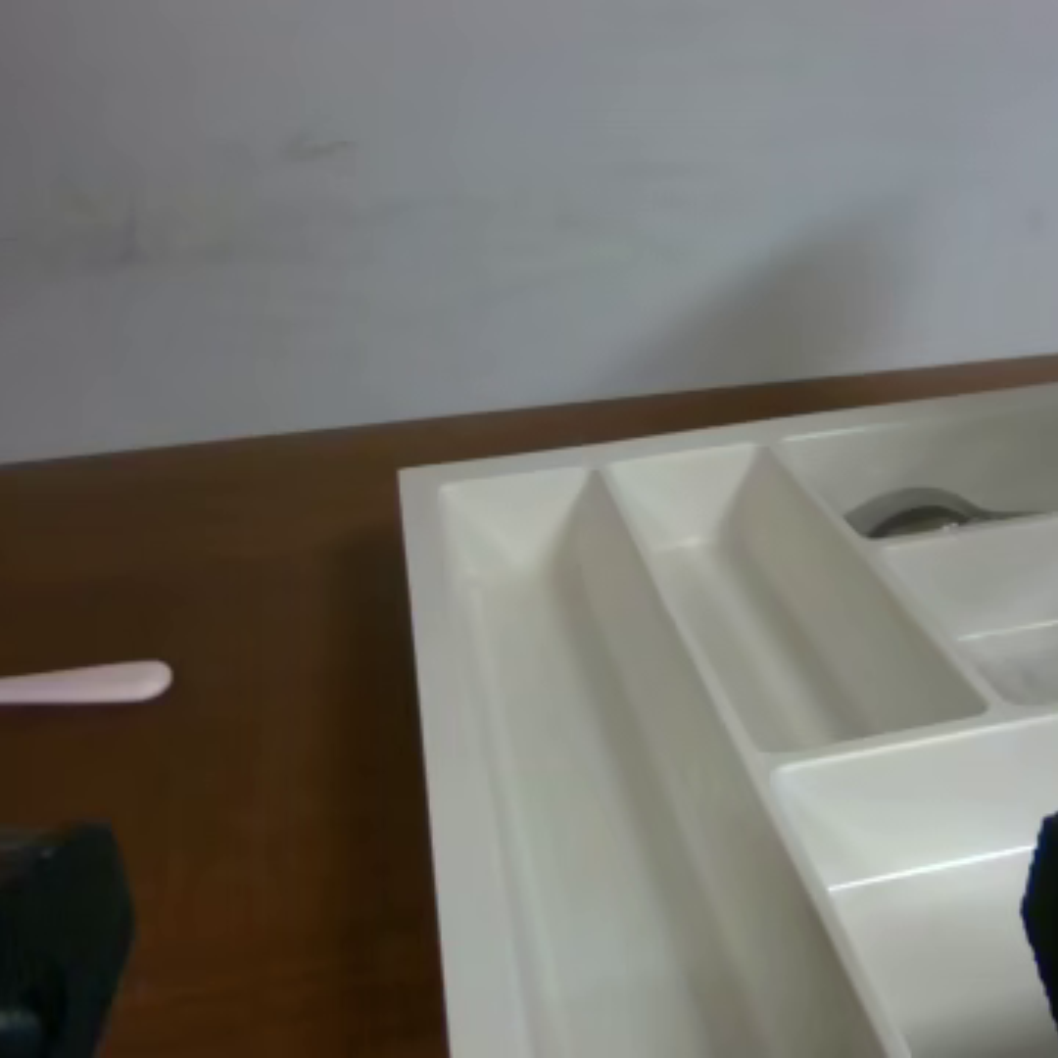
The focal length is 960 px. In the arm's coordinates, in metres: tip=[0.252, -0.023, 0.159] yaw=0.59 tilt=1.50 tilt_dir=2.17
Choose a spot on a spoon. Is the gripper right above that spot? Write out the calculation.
Spoon: pixel (918, 509)
Where the gripper would land: below the image
Offset right in the image ≈ 0.154 m
Offset up in the image ≈ 0.342 m
Image right, in the arm's axes = (cos(yaw), sin(yaw)) = (cos(0.59), sin(0.59)) = (0.831, 0.556)
Image up, in the arm's axes = (-sin(yaw), cos(yaw)) = (-0.556, 0.831)
Move = offset right × image right + offset up × image up = 0.154 × (0.831, 0.556) + 0.342 × (-0.556, 0.831) = (-0.062, 0.370) m
Goal = tip + move = (0.252, -0.023) + (-0.062, 0.370) = (0.190, 0.347) m
Distance to move = √((-0.062)² + 0.370²) = 0.375 m
Lined up (within 0.02 m)? 0.375 ≥ 0.02, so no
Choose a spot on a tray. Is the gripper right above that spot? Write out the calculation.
Tray: pixel (736, 868)
Where the gripper would land: below the image
Offset right in the image ≈ 0.037 m
Offset up in the image ≈ 0.123 m
Image right, in the arm's axes = (cos(yaw), sin(yaw)) = (cos(0.59), sin(0.59)) = (0.831, 0.556)
Image up, in the arm's axes = (-sin(yaw), cos(yaw)) = (-0.556, 0.831)
Move = offset right × image right + offset up × image up = 0.037 × (0.831, 0.556) + 0.123 × (-0.556, 0.831) = (-0.038, 0.123) m
Goal = tip + move = (0.252, -0.023) + (-0.038, 0.123) = (0.214, 0.100) m
Distance to move = √((-0.038)² + 0.123²) = 0.129 m
Lined up (within 0.02 m)? 0.129 ≥ 0.02, so no
